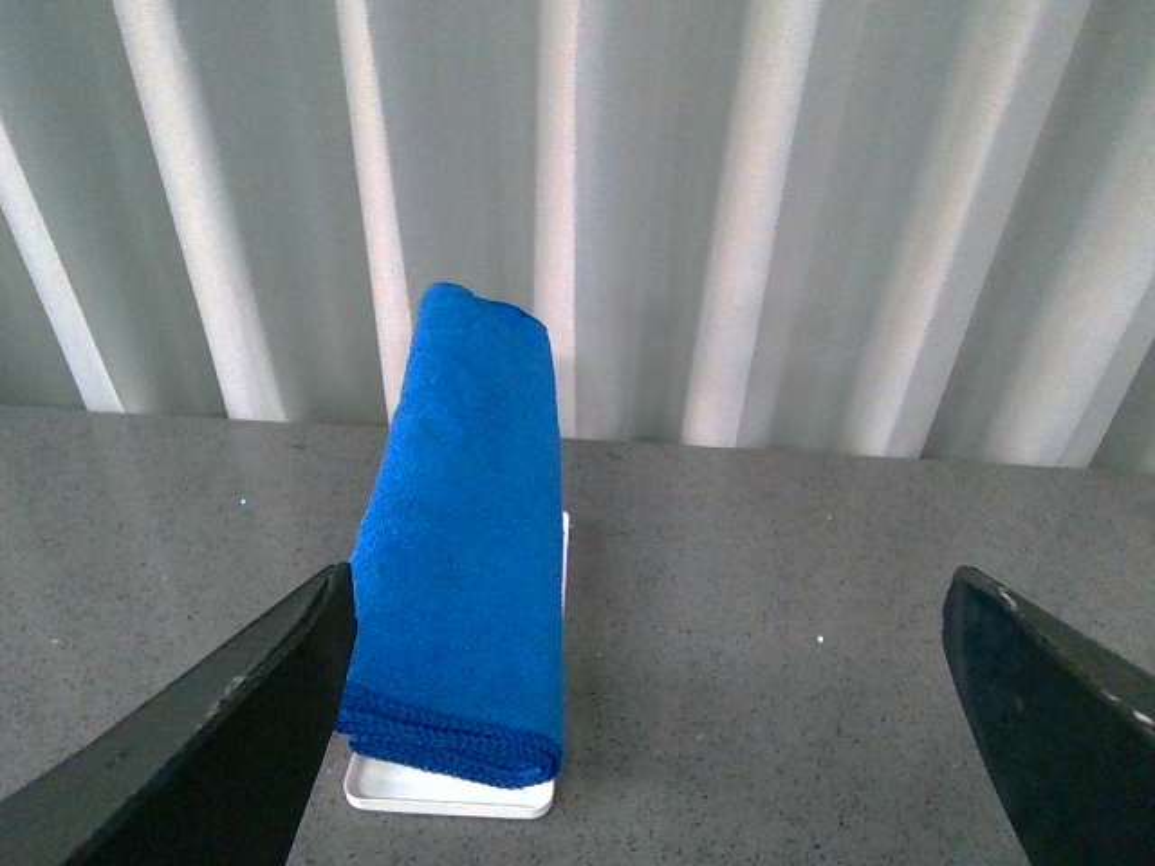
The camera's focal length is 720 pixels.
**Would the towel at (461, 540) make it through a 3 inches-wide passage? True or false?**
false

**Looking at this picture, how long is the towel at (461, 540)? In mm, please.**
331

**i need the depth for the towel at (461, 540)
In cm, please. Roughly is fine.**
33

